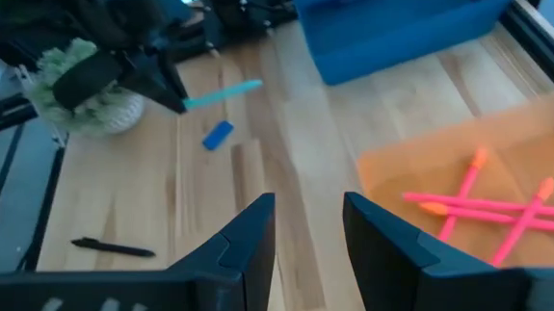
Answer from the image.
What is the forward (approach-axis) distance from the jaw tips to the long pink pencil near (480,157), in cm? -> 21.9 cm
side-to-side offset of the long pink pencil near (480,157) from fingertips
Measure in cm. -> right: 20.2 cm
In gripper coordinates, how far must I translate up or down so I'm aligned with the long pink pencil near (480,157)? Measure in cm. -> down: 6.8 cm
